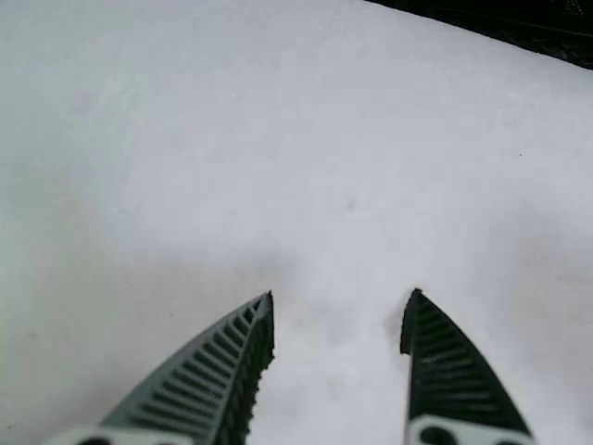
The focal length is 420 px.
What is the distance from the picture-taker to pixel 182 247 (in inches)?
7.76

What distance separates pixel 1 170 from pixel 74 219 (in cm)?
4.9

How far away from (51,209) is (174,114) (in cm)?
8.1

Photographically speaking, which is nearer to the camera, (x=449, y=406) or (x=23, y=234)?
(x=449, y=406)

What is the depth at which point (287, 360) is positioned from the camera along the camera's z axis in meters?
0.177

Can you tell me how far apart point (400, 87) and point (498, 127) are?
0.063 m

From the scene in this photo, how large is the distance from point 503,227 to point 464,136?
6.0 centimetres

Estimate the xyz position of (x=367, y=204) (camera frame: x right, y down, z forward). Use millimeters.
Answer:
(37, -10, 217)

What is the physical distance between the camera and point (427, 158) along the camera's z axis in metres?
0.235

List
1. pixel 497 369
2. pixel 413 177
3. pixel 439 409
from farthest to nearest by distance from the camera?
pixel 413 177, pixel 497 369, pixel 439 409

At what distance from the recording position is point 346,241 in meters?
0.206

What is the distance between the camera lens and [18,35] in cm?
25.5

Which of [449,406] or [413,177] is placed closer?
[449,406]

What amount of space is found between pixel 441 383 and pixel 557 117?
23.8cm

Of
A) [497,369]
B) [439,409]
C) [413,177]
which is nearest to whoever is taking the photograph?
[439,409]

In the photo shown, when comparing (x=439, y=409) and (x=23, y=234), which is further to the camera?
(x=23, y=234)

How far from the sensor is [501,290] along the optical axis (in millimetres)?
201

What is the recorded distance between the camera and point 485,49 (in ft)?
0.933

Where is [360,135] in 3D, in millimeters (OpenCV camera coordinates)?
(37, -50, 239)

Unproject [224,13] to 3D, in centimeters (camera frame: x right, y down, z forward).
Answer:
(-4.8, -14.0, 27.9)

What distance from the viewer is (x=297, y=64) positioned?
26.2cm

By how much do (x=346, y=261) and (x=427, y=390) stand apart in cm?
11.6

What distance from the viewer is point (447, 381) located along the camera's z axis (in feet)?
0.288
